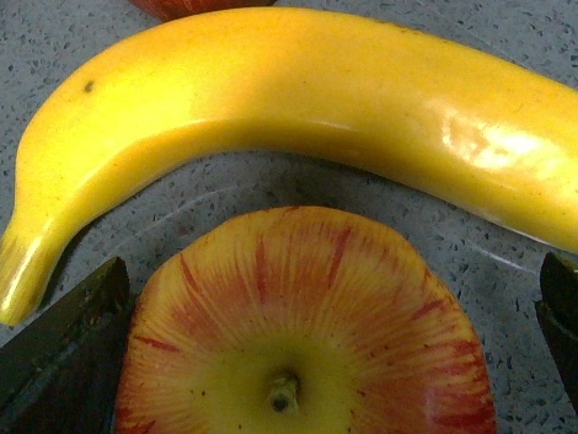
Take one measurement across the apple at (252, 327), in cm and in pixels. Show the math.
Physical span ≈ 5.8 cm
Edge pixels: (130, 327), (472, 327)
Span in the image = 472 − 130 = 342 px
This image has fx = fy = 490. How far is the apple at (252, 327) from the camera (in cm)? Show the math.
Depth = focal length × physical span ÷ span in the image = 490 × 5.8 ÷ 342 = 8.3 cm
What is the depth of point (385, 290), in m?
0.079
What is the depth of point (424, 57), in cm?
12.0
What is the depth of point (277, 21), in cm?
12.8
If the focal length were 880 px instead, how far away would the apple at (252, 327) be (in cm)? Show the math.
Depth = focal length × physical span ÷ span in the image = 880 × 5.8 ÷ 342 = 14.9 cm
